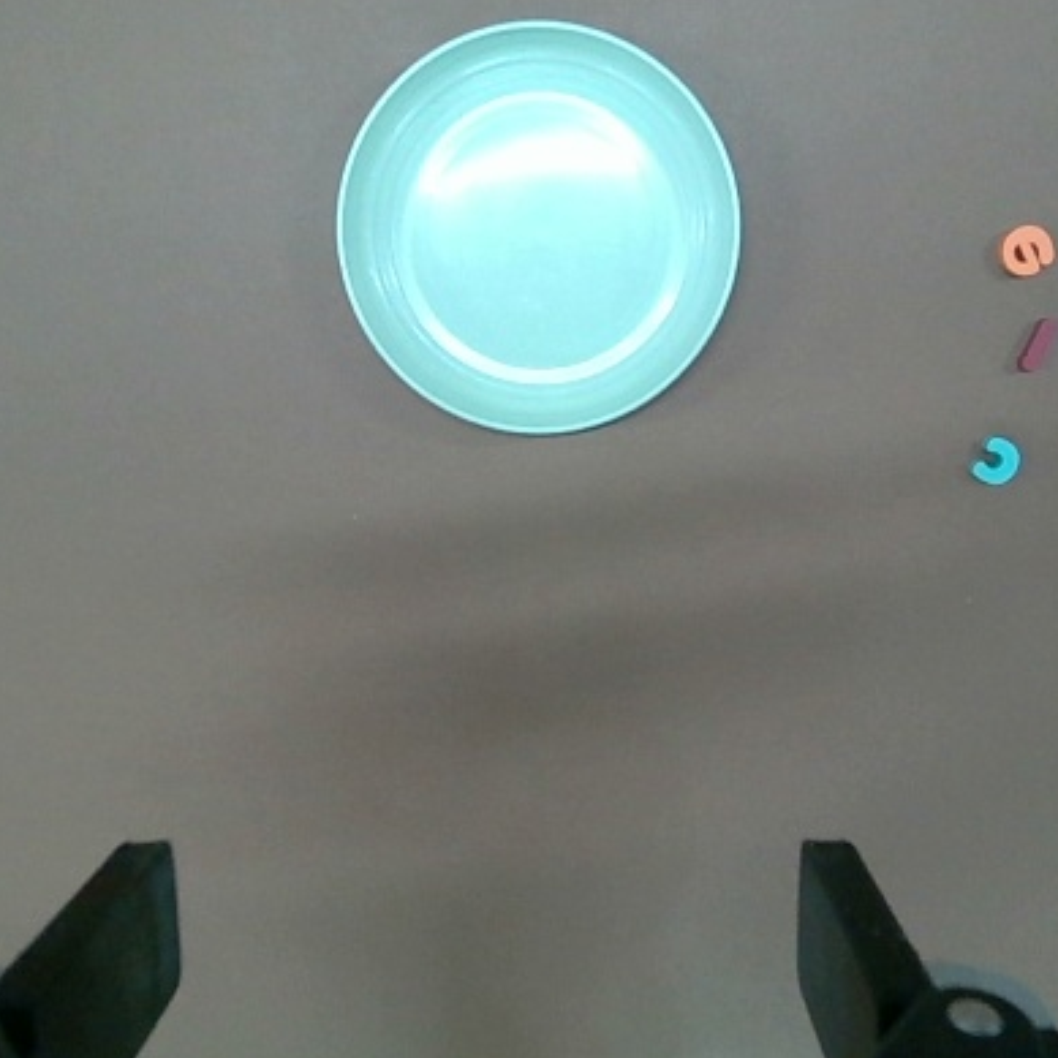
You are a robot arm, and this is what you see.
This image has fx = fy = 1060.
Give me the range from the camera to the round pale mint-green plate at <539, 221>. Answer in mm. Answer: 532 mm
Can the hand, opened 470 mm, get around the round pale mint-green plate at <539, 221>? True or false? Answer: true
